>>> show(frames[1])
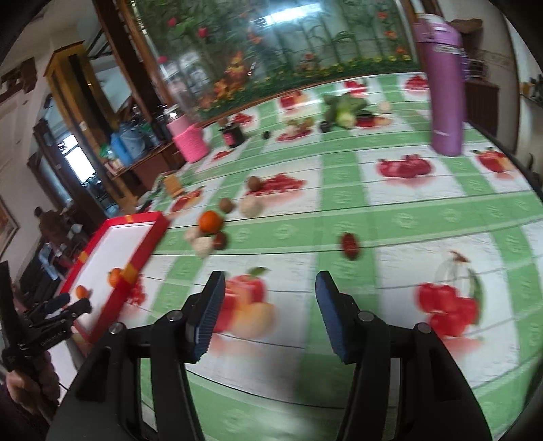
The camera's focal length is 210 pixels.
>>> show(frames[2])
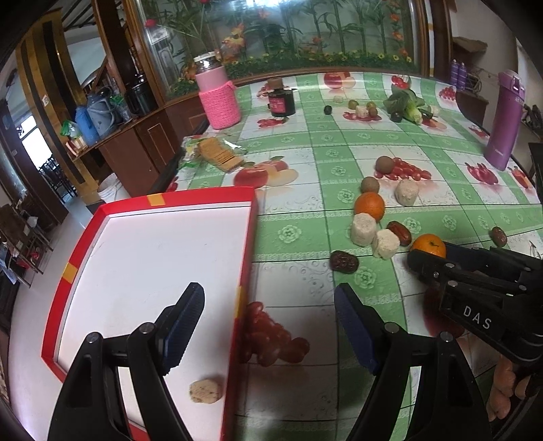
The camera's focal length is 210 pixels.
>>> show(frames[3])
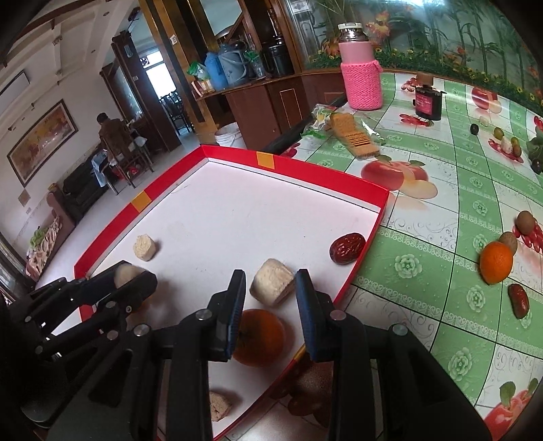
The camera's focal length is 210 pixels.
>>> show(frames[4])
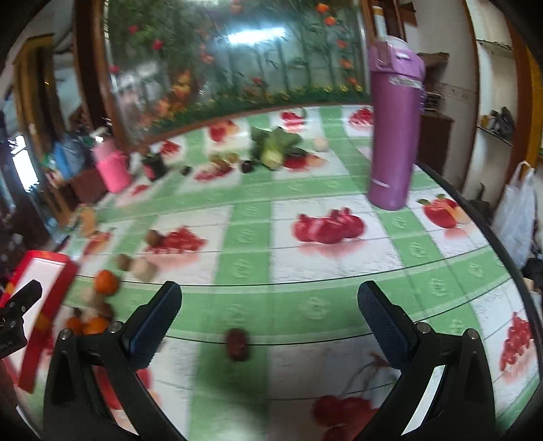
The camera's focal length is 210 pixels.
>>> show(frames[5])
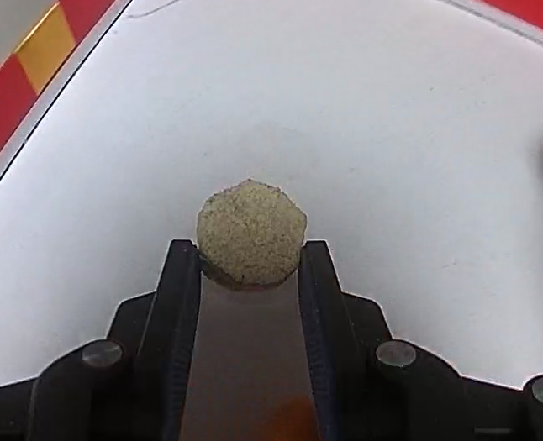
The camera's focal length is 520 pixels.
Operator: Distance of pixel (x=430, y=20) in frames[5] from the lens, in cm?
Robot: 20.8
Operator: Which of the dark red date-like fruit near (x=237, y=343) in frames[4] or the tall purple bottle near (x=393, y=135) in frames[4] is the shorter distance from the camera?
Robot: dark red date-like fruit
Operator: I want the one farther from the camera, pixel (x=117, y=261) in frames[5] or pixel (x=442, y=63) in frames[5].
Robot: pixel (x=442, y=63) in frames[5]
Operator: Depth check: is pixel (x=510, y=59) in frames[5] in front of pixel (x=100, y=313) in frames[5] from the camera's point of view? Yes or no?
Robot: No
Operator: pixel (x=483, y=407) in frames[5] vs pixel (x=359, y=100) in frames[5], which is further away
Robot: pixel (x=359, y=100) in frames[5]
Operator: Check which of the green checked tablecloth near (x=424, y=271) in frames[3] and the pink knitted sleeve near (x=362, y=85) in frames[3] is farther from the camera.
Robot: pink knitted sleeve
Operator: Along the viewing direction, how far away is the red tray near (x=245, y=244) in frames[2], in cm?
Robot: 17.3
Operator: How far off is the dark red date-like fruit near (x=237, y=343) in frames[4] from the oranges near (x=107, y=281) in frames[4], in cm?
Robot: 17.8
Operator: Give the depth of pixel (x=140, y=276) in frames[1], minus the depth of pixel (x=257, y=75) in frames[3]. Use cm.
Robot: -96.9
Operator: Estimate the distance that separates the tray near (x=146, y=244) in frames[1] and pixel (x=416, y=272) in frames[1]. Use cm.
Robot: 36.3
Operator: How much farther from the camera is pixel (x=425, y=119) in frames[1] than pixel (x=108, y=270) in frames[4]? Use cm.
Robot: 12.4
